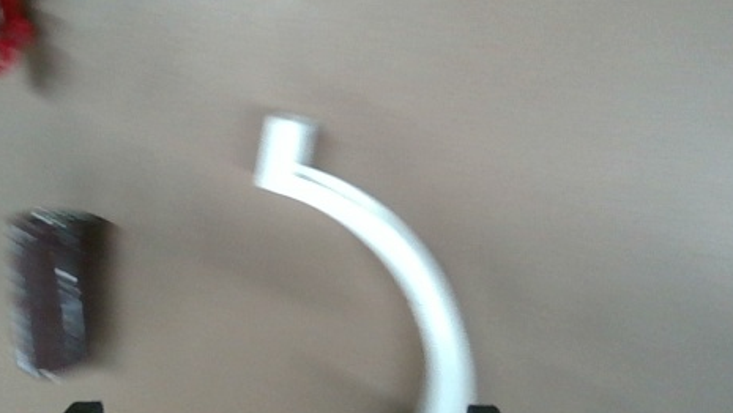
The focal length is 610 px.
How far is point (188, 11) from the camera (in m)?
0.235
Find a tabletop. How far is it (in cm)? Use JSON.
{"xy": [601, 11], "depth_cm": 21.5}
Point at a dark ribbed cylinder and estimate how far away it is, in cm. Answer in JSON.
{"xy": [54, 292], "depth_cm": 24.3}
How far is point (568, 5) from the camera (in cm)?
21.6
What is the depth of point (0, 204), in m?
0.261
